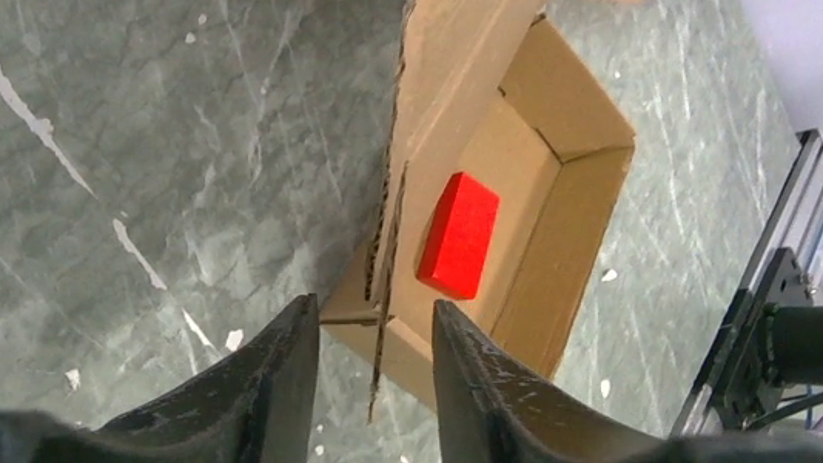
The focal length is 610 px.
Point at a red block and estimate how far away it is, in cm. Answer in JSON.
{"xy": [455, 250], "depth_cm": 29.0}
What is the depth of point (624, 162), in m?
0.331
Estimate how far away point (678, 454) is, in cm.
3.5
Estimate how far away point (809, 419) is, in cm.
51.9
